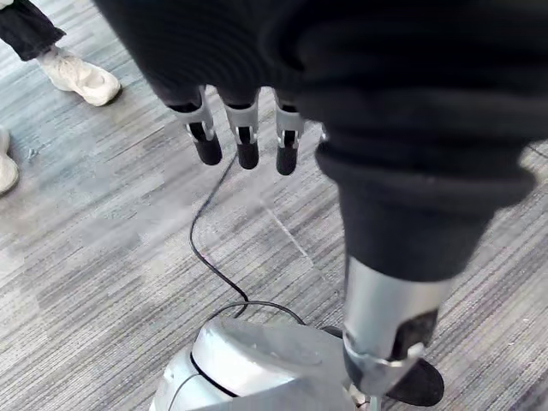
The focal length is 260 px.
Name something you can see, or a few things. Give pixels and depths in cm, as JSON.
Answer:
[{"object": "grey floor", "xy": [104, 257], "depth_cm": 54.3}]

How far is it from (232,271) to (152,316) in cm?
16.5

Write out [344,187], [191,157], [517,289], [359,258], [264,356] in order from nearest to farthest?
[344,187] → [359,258] → [264,356] → [517,289] → [191,157]

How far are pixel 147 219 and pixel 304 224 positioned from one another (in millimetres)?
340

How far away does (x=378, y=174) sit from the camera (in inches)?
2.50

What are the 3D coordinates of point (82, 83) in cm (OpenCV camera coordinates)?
(-53.6, -35.2, 70.3)

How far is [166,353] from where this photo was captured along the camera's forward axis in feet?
1.47

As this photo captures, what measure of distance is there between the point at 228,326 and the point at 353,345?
0.10 meters

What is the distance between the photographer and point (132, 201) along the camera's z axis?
1.938 ft

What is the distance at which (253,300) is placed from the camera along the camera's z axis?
0.46 metres

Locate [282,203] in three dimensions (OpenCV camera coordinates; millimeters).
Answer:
(5, -21, 528)

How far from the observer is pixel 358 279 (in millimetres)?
94

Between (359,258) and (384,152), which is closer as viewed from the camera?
(384,152)

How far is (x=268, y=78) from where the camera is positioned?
0.189ft

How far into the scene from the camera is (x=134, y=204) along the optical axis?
587mm

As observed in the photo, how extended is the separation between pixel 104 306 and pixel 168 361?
173 millimetres

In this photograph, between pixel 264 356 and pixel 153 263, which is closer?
pixel 264 356

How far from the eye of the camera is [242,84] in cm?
6.1
